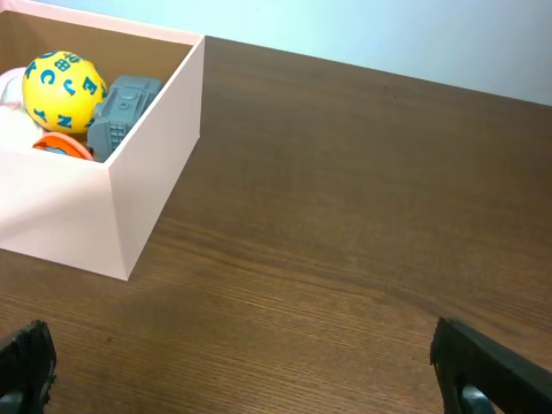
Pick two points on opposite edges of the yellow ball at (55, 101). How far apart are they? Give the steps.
Physical size ~ 6.2 cm
Edges: (42, 126), (80, 57)
Apparent size = sqrt((80 - 42)**2 + (126 - 57)**2) = 79 px
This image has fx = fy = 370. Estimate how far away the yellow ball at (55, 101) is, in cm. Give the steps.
Depth = focal length * physical size / apparent size = 370 * 6.2 / 79 = 29.0 cm
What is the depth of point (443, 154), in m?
0.424
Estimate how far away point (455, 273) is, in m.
0.300
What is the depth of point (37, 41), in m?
0.350
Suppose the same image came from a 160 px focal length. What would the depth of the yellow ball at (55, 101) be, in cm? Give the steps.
Depth = focal length * physical size / apparent size = 160 * 6.2 / 79 = 12.6 cm
